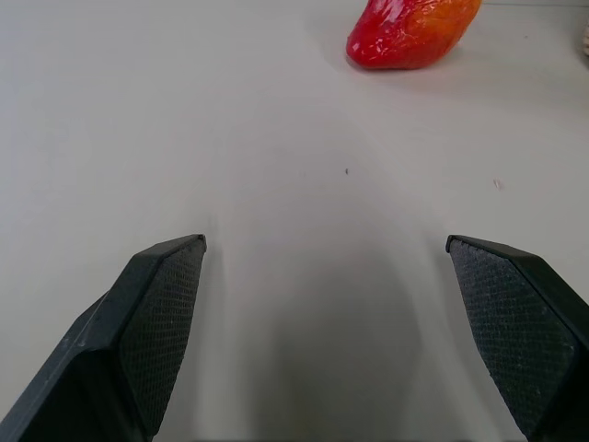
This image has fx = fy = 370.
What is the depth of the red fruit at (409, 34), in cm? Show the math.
Physical span ≈ 5.9 cm
Opposite edges: (349, 34), (463, 34)
Span in pixels = 463 - 349 = 114 px
Distance from the camera = focal length × physical span / span in pixels = 370 × 5.9 / 114 = 19.1 cm
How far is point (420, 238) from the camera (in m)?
0.120
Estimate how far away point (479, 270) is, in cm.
8.6
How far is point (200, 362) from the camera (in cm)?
9.5
